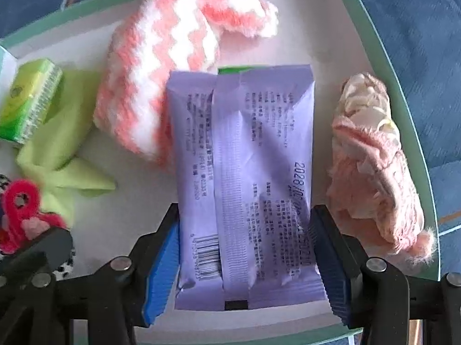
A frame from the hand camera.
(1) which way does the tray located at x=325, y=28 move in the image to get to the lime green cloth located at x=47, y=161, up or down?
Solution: Down.
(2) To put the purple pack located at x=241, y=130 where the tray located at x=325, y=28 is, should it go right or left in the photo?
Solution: Right.
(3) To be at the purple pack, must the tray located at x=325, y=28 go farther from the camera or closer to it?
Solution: Closer.
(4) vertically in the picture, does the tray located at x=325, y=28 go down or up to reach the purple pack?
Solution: Down.
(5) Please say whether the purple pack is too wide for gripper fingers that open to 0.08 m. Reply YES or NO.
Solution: NO.
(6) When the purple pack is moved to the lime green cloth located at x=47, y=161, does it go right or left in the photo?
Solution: Left.
